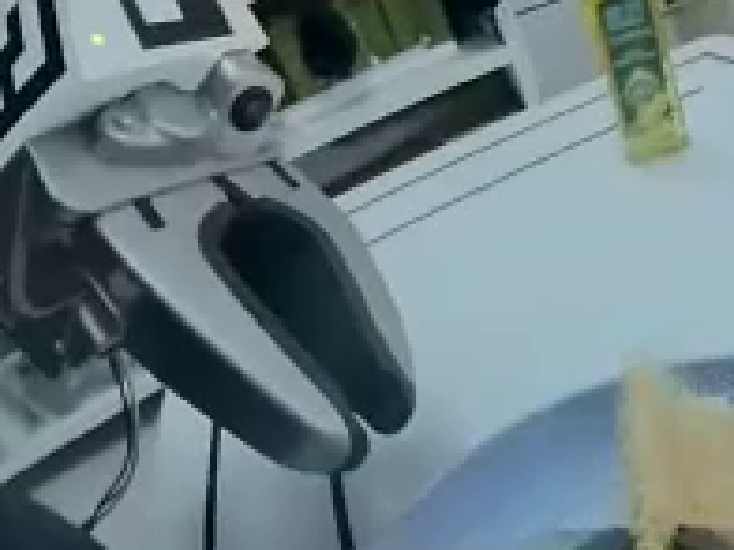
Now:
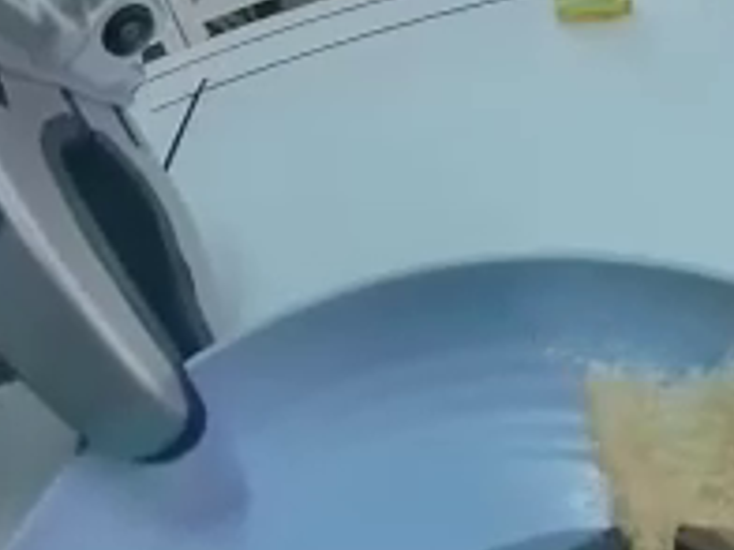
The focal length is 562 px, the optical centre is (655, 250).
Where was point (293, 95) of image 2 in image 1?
[417, 264]
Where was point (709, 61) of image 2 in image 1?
out of view
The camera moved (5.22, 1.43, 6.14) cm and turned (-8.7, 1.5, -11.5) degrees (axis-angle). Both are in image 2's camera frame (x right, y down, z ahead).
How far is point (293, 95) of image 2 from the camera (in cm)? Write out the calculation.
In image 1: (417, 264)
Lens distortion: too large to triangulate
Estimated depth ≈ 30.3 cm
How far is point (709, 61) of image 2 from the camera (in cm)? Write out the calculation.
In image 1: out of view, so can't triangulate
Estimated depth ≈ 29.7 cm
